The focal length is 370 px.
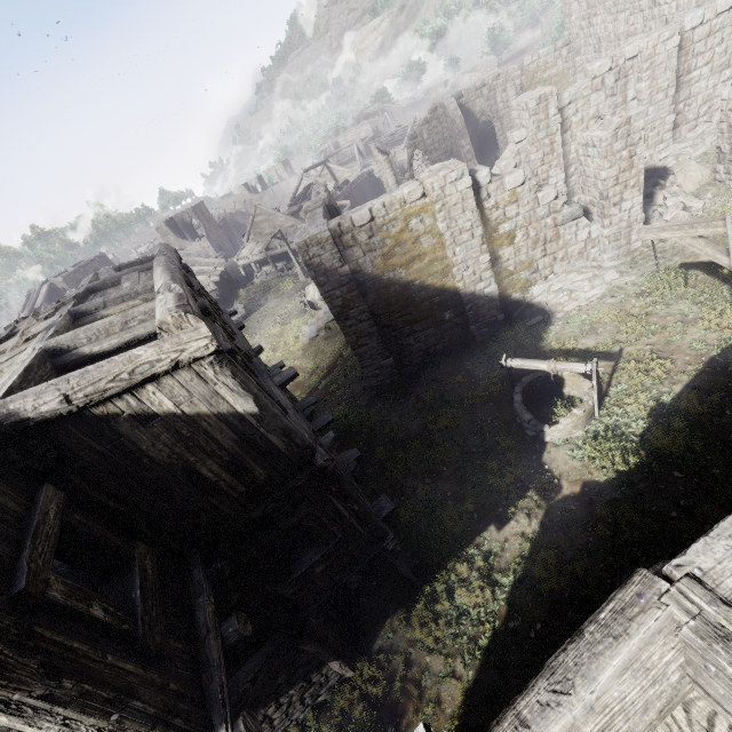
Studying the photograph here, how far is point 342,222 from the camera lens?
1219cm

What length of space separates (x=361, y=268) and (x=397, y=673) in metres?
11.3

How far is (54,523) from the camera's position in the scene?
11.7 feet

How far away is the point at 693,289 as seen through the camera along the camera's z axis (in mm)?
10570

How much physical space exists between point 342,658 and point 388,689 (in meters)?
1.04

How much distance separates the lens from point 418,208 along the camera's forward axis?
12094mm

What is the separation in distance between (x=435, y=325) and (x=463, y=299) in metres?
1.55

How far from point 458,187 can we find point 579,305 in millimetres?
6018

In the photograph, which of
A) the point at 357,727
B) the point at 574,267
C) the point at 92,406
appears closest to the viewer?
the point at 92,406

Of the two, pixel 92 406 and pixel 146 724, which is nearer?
pixel 146 724

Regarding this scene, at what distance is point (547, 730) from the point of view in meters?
1.55

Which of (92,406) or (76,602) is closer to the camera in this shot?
(76,602)

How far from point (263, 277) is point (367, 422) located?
28.4 meters

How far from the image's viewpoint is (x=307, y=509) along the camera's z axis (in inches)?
236

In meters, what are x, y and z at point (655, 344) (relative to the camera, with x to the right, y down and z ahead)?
(7.97, -0.58, 10.06)

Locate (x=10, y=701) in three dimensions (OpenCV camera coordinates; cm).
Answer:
(-239, 226, 246)

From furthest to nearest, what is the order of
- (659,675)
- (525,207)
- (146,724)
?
(525,207)
(146,724)
(659,675)

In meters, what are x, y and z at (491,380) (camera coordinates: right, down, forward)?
(4.47, 0.51, 13.06)

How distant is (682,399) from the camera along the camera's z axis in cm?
841

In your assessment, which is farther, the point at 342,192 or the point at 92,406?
the point at 342,192

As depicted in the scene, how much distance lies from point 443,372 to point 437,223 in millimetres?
5799

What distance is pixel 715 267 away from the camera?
35.3 feet

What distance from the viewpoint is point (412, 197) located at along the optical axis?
11.9 meters
